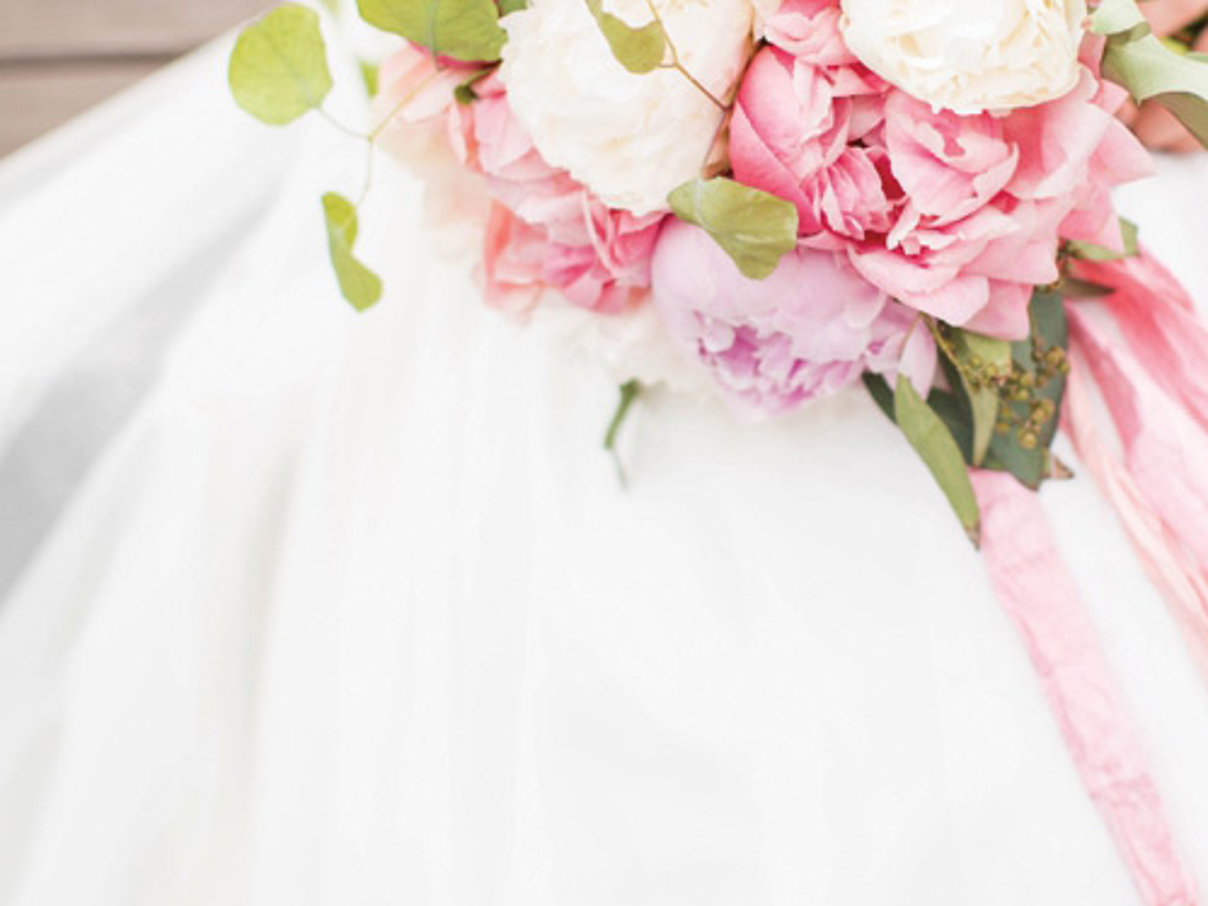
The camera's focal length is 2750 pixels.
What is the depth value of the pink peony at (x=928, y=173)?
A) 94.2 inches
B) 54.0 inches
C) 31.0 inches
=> C
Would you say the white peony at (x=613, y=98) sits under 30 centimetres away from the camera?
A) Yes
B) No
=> B
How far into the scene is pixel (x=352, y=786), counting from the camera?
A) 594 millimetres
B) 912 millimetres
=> B
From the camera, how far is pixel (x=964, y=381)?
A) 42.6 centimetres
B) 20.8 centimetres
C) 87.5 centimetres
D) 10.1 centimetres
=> C
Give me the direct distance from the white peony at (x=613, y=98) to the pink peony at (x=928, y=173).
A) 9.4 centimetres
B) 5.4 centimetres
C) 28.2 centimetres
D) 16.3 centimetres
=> A
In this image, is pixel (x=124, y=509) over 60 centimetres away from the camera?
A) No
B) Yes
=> B
